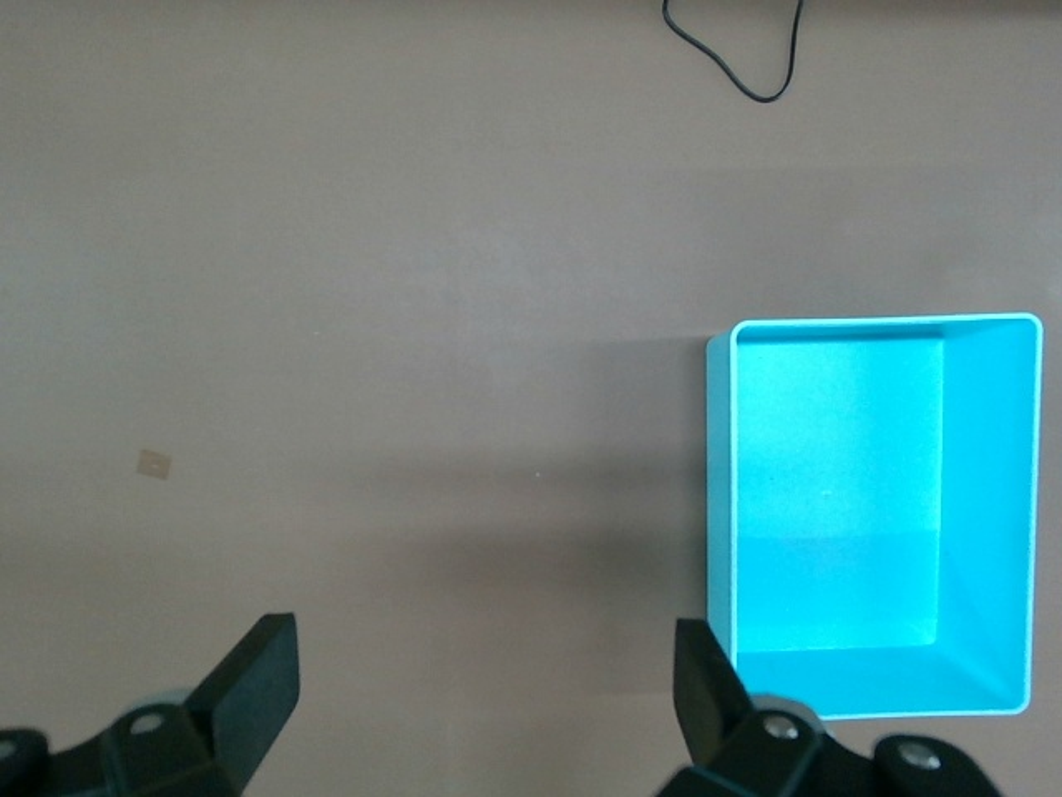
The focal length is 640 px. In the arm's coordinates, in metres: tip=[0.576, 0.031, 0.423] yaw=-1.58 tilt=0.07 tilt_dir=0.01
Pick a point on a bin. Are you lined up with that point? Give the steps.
Bin: at (719, 480)
Where the gripper would land: (519, 446)
Offset right in the picture ~ 0.169 m
Offset up in the picture ~ -0.025 m
Picture right, in the arm's axes = (cos(yaw), sin(yaw)) = (cos(-1.58), sin(-1.58)) = (-0.009, -1.000)
Picture up, in the arm's axes = (-sin(yaw), cos(yaw)) = (1.000, -0.009)
Move = offset right * picture right + offset up * picture up = 0.169 * (-0.009, -1.000) + (-0.025) * (1.000, -0.009) = (-0.027, -0.169) m
Goal = tip + move = (0.576, 0.031) + (-0.027, -0.169) = (0.549, -0.138) m
Length of the move = sqrt((-0.027)**2 + (-0.169)**2) = 0.171 m
Lined up (within 0.02 m)? 0.171 >= 0.02, so no
